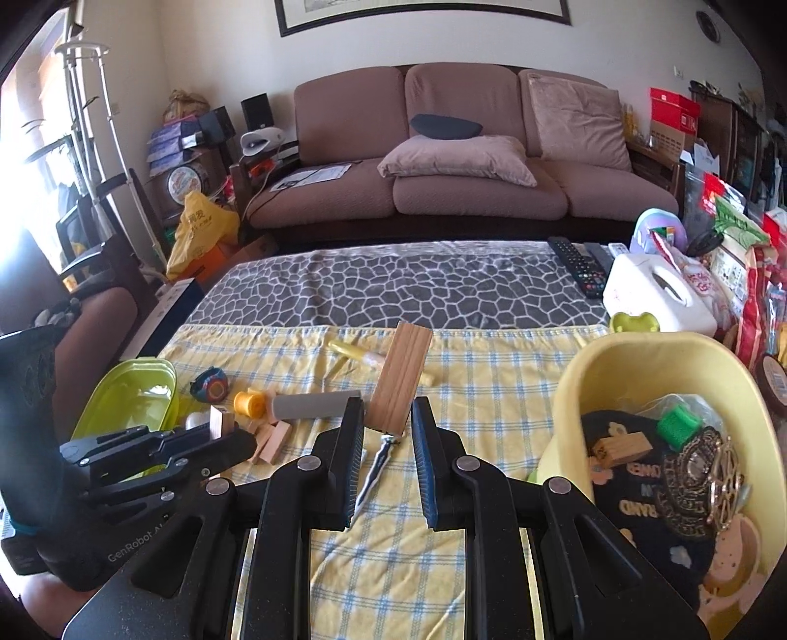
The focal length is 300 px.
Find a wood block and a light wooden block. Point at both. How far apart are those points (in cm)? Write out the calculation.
Wood block: at (397, 383), depth ≈ 12.7 cm
Light wooden block: at (280, 434), depth ≈ 30.6 cm
Gap in the image plane ≈ 15.4 cm
Depth gap = 30.6 - 12.7 = 17.9 cm
Distance = √(gap in the image plane² + depth gap²) = √(15.4² + 17.9²) = 23.6 cm
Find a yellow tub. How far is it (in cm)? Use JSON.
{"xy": [624, 372], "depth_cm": 16.9}
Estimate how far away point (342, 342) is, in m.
0.389
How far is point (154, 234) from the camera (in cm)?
101.2
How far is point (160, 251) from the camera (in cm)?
106.2
